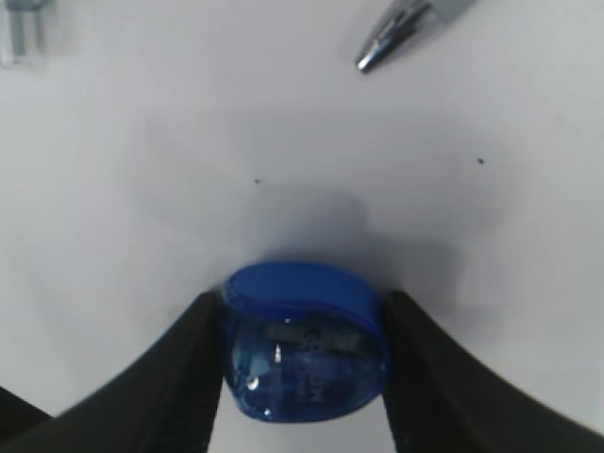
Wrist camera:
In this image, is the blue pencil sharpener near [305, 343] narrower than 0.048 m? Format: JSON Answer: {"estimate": true}
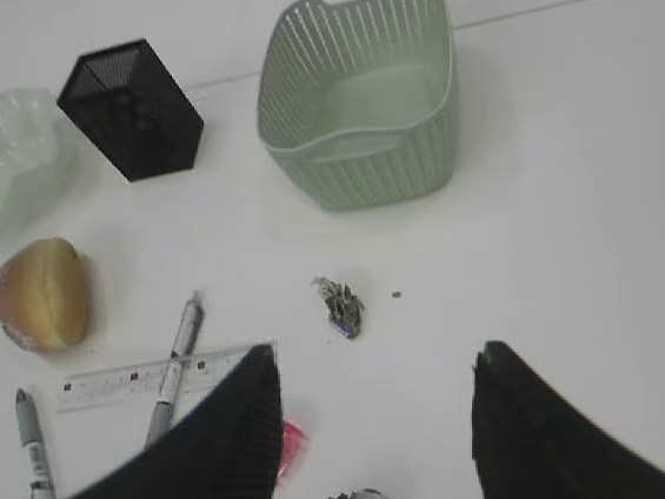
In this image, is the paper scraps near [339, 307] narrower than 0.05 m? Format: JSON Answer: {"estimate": true}
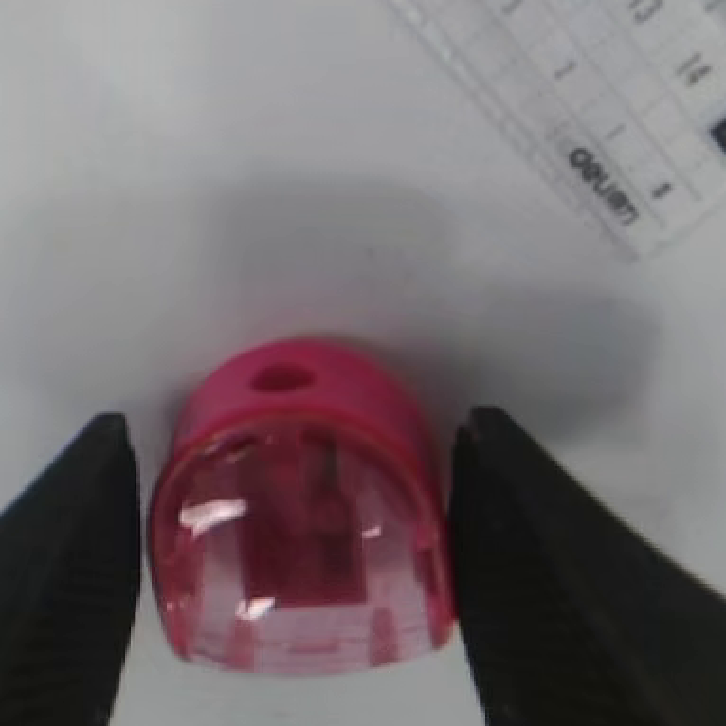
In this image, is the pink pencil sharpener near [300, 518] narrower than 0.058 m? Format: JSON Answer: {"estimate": true}
